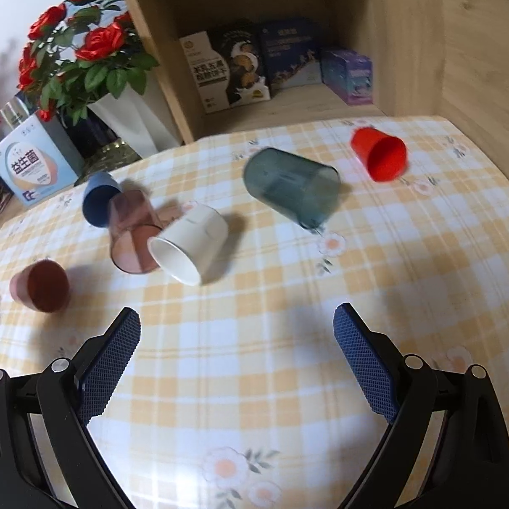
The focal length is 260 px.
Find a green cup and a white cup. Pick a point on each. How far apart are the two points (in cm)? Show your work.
Green cup: pixel (298, 187), depth ~ 23.5 cm
White cup: pixel (186, 248), depth ~ 22.8 cm
Difference in the image plane ~ 11.7 cm
Depth difference = 23.5 - 22.8 = 0.7 cm
Distance = sqrt(difference in the image plane**2 + depth difference**2) = sqrt(11.7**2 + 0.7**2) = 11.7 cm
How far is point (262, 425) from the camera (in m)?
0.165
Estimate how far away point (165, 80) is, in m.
0.358
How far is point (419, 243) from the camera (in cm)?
22.4
